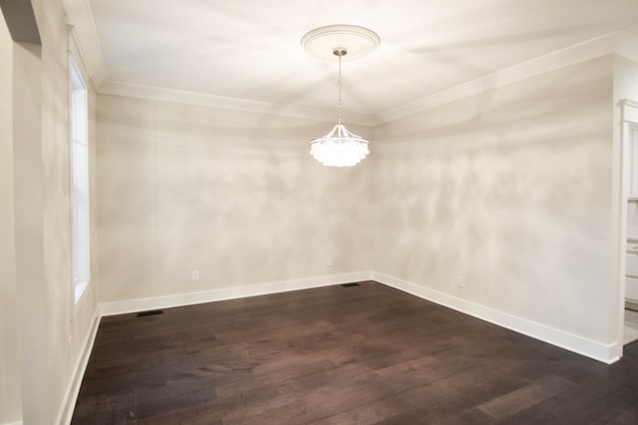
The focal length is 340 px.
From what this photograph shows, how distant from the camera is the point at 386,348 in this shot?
9.78 ft

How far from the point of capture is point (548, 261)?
10.1 feet

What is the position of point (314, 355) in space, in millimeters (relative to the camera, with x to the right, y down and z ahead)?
(-38, 1206, 2844)

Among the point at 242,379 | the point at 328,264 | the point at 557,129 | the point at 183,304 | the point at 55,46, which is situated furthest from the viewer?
the point at 328,264

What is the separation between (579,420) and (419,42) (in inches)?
110

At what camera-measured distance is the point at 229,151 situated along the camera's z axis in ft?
14.3

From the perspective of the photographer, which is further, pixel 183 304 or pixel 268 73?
pixel 183 304

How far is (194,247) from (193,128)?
1460 millimetres

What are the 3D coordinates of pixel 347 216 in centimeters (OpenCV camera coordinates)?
(44, 6, 524)

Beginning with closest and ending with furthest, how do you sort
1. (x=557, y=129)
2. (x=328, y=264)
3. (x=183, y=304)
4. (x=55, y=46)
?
(x=55, y=46), (x=557, y=129), (x=183, y=304), (x=328, y=264)

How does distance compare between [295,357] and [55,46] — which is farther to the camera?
[295,357]

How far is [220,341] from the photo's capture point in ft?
10.3

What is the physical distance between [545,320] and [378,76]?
2.84 m

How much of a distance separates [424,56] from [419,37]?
40cm

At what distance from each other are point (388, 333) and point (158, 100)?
3631 mm

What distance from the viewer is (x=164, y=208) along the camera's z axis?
4016mm

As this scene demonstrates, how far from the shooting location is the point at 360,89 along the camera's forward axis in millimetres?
3887

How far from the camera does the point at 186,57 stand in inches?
118

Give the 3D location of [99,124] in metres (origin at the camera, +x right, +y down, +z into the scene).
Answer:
(-2.40, -0.96, 3.70)

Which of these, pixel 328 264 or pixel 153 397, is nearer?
pixel 153 397

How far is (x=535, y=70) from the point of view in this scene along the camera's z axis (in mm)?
3113

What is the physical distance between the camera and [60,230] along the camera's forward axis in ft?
6.64

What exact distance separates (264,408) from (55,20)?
262cm
